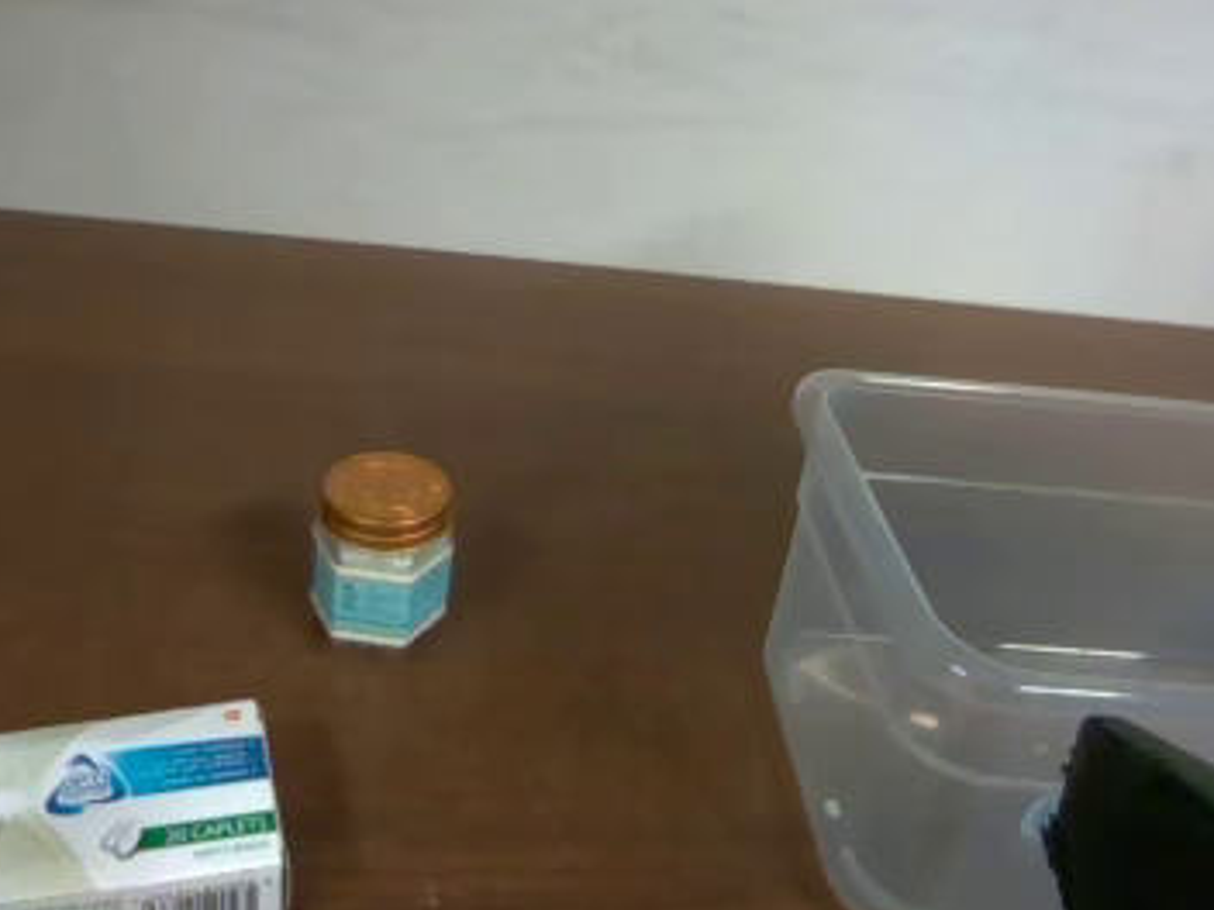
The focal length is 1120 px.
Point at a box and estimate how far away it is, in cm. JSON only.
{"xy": [129, 801], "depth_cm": 26.1}
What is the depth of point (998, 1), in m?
0.582
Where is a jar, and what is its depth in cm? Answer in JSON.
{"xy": [381, 529], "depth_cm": 33.1}
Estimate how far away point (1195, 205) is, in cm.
64.2
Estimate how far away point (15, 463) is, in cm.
41.6
